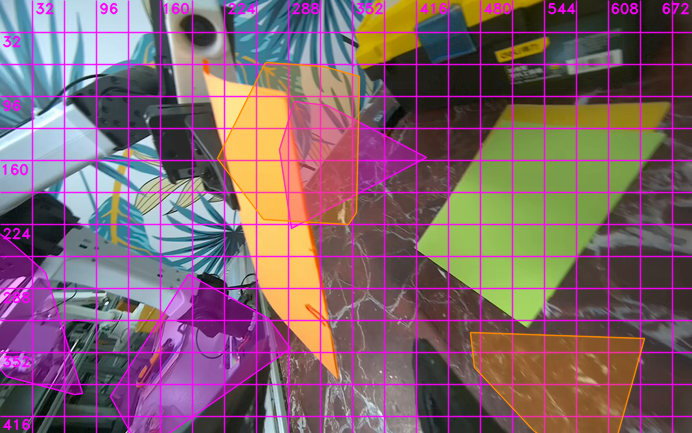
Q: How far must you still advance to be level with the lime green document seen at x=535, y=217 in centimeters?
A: 17.4 centimeters
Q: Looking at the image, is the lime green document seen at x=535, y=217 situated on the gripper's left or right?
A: Right
